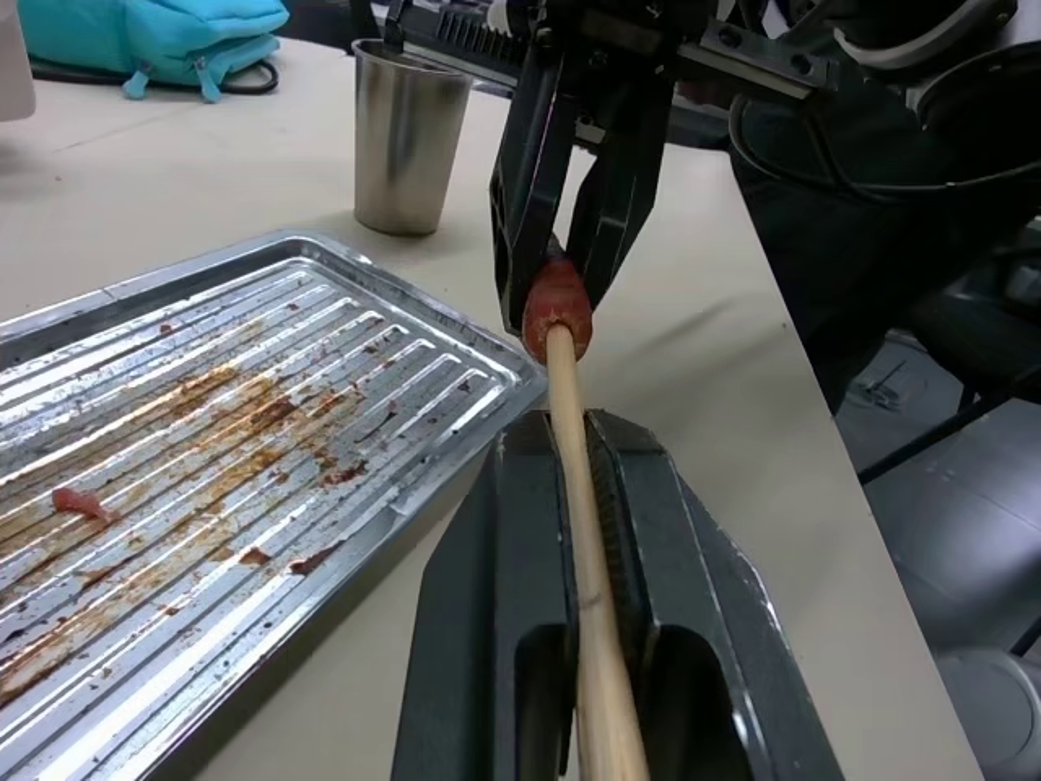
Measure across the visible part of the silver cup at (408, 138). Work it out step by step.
Physical size ≈ 5.5 cm
Edges: (355, 138), (459, 138)
Size in the image = 459 - 355 = 104 px
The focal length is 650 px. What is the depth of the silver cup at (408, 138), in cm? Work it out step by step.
Depth = focal length * physical size / size in the image = 650 * 5.5 / 104 = 34.4 cm
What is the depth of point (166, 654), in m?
0.138
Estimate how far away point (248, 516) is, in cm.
17.4
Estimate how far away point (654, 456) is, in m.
0.078
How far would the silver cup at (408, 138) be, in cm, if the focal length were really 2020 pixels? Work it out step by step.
Depth = focal length * physical size / size in the image = 2020 * 5.5 / 104 = 106.8 cm
